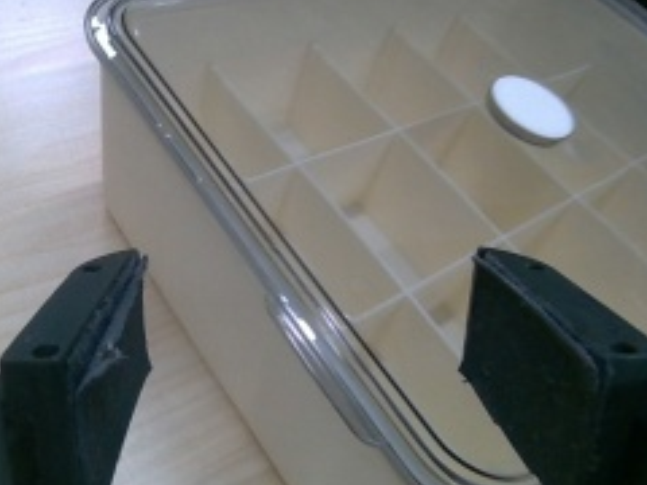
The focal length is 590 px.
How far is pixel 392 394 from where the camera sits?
136mm

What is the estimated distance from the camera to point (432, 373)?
0.20 metres

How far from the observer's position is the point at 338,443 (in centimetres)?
15.4

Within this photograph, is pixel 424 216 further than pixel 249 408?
Yes

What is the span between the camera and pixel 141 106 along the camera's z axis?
0.17m

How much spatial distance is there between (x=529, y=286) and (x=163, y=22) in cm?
17.3

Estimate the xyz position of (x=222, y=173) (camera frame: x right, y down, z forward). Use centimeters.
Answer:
(-2.8, -1.9, 16.1)

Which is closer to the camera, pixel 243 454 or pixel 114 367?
pixel 114 367

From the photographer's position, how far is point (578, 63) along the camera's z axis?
34.8 cm

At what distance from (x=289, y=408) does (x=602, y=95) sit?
27.1 cm

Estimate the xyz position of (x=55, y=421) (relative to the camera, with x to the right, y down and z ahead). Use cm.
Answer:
(-3.2, 2.1, 6.6)

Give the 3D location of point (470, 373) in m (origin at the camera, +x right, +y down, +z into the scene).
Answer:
(0.025, 0.023, 0.104)

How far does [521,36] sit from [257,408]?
0.922 ft

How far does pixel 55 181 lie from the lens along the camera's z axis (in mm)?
239

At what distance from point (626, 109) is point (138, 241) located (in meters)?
0.27

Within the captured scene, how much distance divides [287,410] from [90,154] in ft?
0.51

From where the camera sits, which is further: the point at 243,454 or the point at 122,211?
the point at 122,211

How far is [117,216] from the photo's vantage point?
23.0 centimetres

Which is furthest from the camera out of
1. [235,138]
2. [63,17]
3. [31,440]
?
[63,17]

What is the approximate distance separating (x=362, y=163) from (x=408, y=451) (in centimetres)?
14.8

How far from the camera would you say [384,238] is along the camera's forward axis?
280mm

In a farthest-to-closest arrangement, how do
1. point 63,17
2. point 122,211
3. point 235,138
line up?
point 63,17 → point 235,138 → point 122,211

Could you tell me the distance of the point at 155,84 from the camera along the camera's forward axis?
175mm
